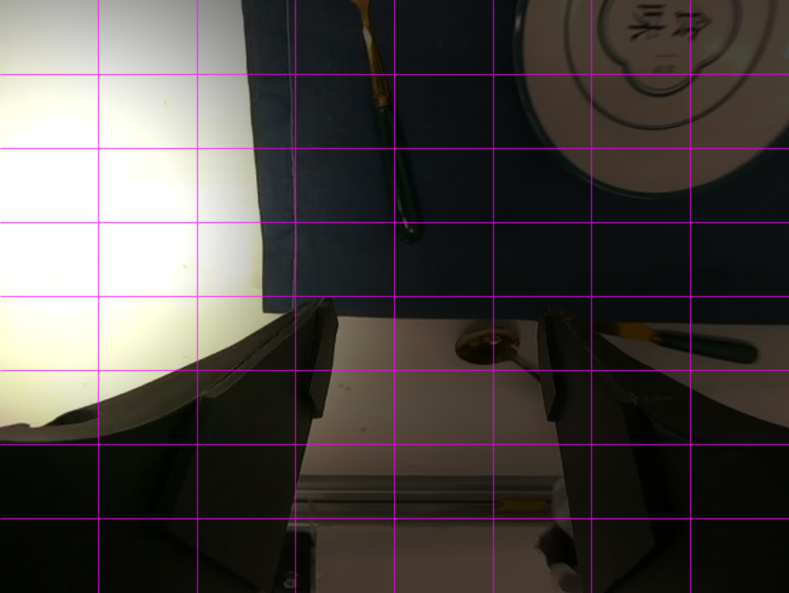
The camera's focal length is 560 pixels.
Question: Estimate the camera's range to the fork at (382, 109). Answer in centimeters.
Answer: 30.7

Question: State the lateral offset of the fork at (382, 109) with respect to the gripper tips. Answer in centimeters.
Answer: 3.6 left

